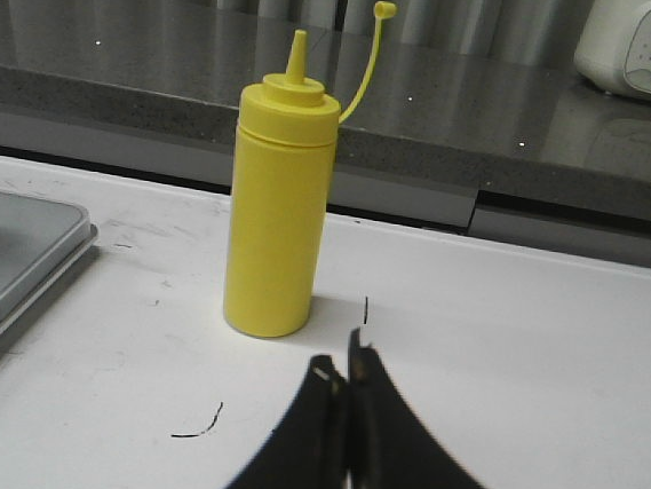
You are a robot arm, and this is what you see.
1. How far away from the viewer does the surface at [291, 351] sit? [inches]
15.4 in
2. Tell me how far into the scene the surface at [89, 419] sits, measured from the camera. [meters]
0.317 m
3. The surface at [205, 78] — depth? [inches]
24.6 in
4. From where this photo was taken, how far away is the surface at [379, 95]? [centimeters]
68.5 cm
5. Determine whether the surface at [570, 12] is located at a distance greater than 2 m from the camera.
Nope
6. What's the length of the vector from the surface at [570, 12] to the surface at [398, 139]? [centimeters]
74.3 cm
